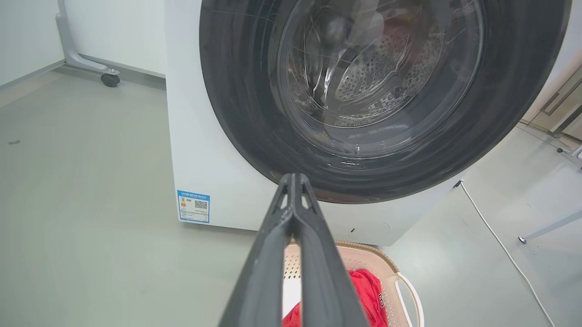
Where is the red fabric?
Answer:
The red fabric is in the basket in front of the washing machine.
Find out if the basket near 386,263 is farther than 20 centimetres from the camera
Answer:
Yes
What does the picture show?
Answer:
A gripper points toward a white front-loading machine with a dark round door, with a basket on the grey floor in front of it.
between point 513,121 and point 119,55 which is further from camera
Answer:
Point 119,55
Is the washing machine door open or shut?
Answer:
Shut.
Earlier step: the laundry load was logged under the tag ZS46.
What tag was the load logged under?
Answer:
The load was logged under the tag ZS46.
